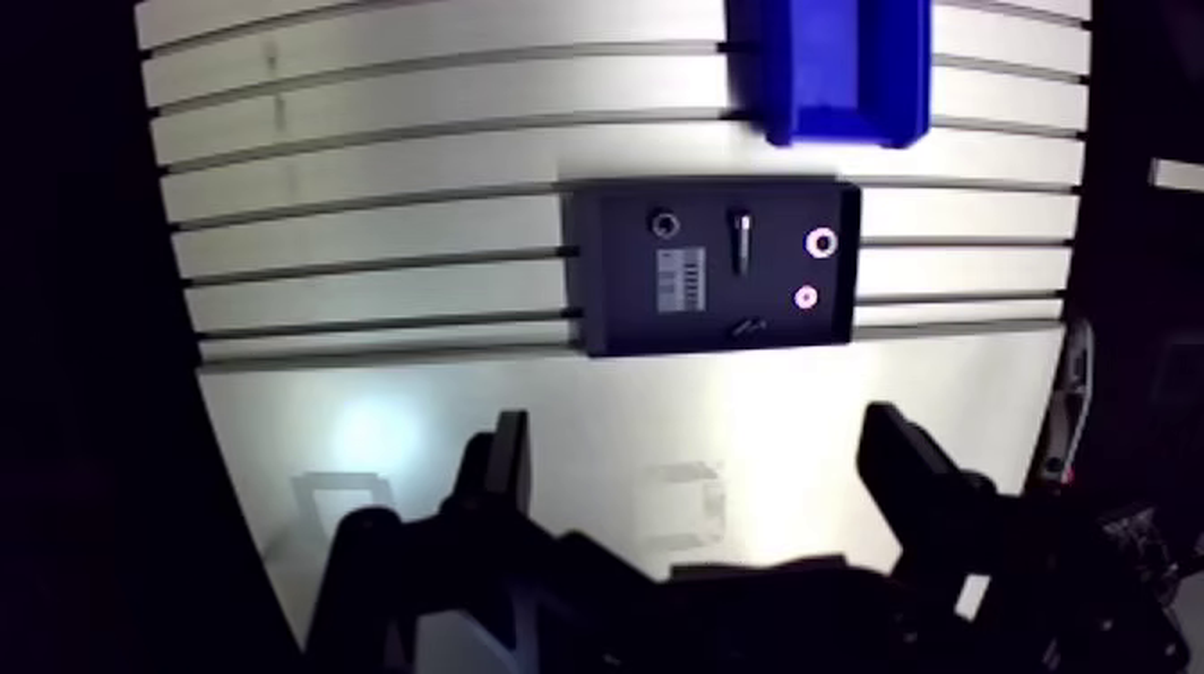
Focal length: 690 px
In image terms, the vertical direction the blue bin at (844, 119) must move to reach the small screw at (751, 328) is down.
For the blue bin at (844, 119) to get to the black tray at (610, 323), it must be dragged across the image to the left.
As the camera sees it, getting the small screw at (751, 328) to the dark nut at (667, 224) takes a move of 3 inches to the left, 3 inches up and 1 inch back.
The way the blue bin at (844, 119) must go, vertically in the frame, to land at the label at (678, 284) is down.
The way the blue bin at (844, 119) must go, vertically in the frame, to land at the black tray at (610, 323) is down.
